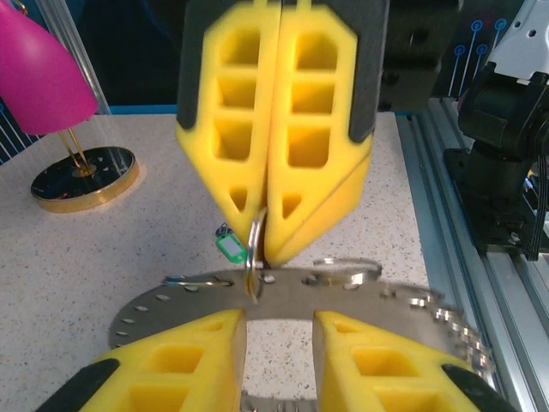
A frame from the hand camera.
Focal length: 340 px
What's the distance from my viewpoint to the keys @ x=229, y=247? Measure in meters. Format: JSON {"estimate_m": 0.388}
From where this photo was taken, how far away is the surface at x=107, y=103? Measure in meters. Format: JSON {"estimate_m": 0.808}
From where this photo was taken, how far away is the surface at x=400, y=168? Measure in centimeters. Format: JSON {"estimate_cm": 48.0}
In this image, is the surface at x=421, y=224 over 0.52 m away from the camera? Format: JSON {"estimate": false}
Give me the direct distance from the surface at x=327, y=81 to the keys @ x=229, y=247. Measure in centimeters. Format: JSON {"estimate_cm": 32.5}
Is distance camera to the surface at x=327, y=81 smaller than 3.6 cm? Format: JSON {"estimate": false}
